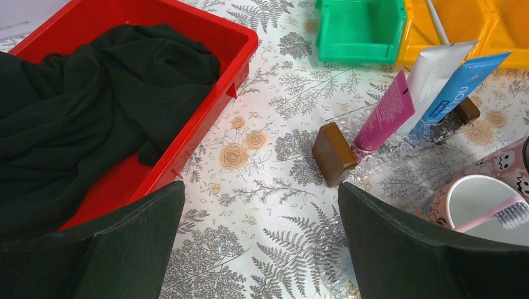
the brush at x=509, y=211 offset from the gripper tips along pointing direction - 0.008m
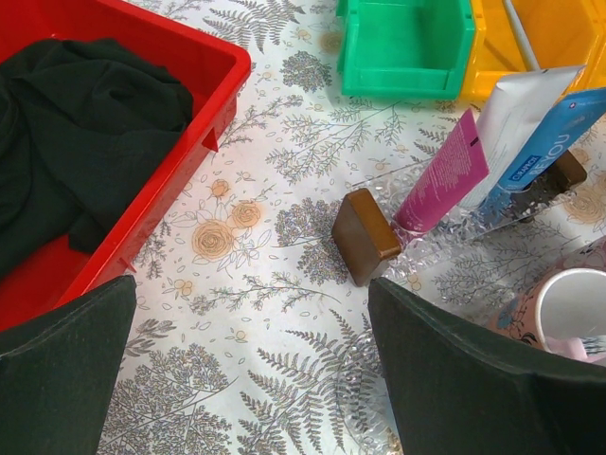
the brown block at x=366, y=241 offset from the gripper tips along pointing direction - 0.111m
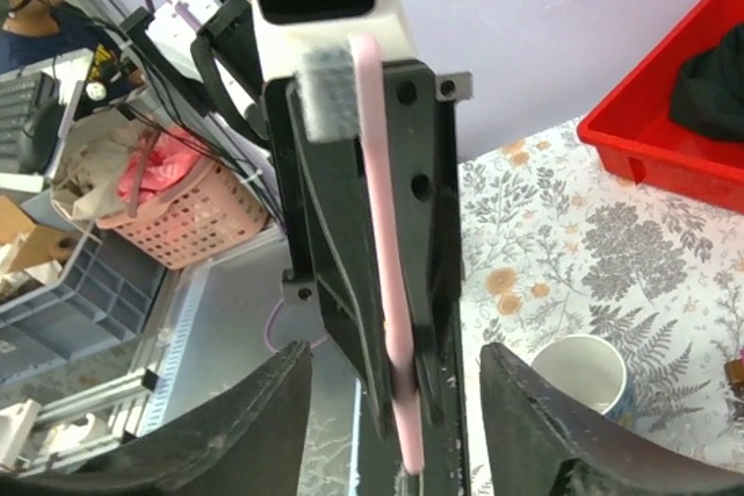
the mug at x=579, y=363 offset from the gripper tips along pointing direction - 0.183m
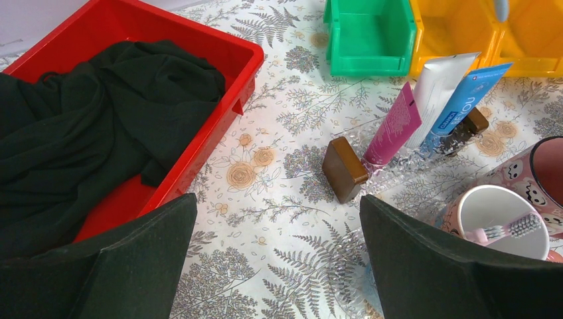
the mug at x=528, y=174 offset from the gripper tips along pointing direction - 0.083m
